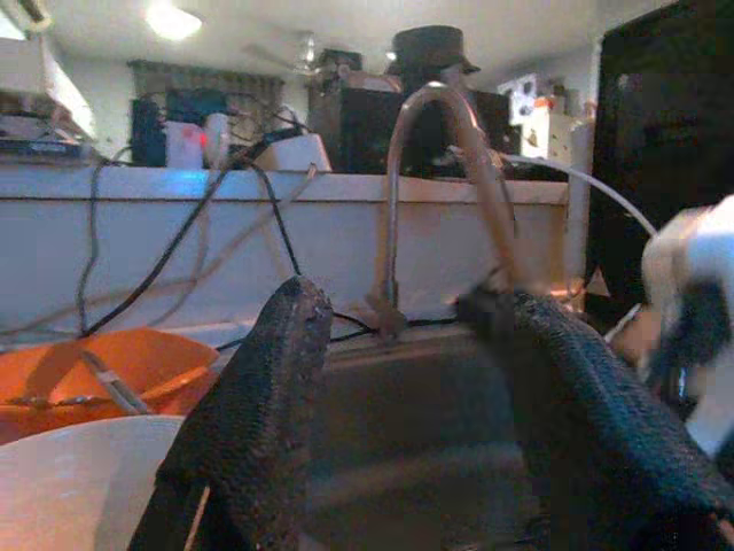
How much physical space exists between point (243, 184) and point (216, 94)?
0.442 ft

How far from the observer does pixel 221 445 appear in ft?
0.199

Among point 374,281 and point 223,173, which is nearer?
point 223,173

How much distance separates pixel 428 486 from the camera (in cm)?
60.3

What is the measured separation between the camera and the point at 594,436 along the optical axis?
2.51 inches

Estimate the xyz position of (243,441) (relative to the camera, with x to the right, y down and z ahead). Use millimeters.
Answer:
(-16, 22, 61)

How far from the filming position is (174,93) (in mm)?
584

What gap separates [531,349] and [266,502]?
0.168ft

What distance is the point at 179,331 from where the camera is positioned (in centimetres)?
57.2

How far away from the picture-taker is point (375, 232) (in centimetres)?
66.9

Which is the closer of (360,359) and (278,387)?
(278,387)

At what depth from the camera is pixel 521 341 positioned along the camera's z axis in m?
0.087

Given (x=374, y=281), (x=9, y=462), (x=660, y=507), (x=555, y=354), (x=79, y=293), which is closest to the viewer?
(x=660, y=507)

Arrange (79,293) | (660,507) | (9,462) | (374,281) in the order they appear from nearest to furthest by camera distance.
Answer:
(660,507) < (9,462) < (79,293) < (374,281)

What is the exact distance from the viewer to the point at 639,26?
0.601m

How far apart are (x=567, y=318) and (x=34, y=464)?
281 mm

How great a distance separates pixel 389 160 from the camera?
1.997ft

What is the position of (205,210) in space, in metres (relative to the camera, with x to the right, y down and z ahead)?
(-0.200, -0.081, 0.566)

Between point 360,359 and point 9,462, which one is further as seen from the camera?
point 360,359

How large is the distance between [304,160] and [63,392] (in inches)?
13.97

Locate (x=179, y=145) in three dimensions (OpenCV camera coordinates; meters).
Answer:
(-0.243, -0.169, 0.590)

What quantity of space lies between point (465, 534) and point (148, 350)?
40.5 cm

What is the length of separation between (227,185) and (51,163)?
179 mm
